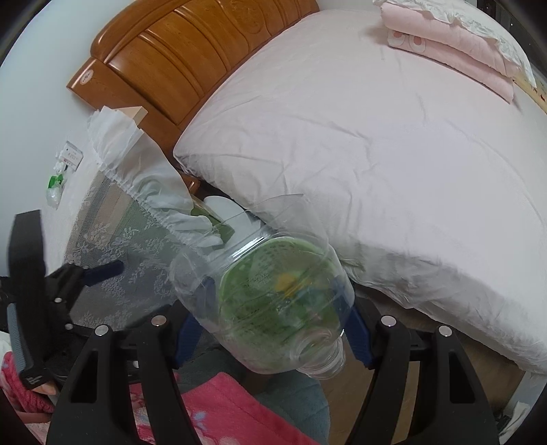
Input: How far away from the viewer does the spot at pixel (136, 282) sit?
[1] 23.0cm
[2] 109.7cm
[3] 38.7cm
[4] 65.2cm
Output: [3]
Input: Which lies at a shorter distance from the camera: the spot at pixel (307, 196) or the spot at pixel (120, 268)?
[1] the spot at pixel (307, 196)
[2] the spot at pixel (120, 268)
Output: [2]
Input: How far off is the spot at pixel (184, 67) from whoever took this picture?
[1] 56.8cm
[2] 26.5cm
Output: [1]
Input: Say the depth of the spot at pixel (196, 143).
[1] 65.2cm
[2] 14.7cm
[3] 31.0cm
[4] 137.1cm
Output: [1]
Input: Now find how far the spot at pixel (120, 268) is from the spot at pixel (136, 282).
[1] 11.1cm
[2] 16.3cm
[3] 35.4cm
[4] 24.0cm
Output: [4]
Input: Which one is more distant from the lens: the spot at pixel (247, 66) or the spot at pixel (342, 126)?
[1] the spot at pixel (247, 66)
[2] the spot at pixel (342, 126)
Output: [1]
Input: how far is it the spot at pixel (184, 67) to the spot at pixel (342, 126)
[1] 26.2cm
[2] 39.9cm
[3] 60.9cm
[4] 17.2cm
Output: [3]
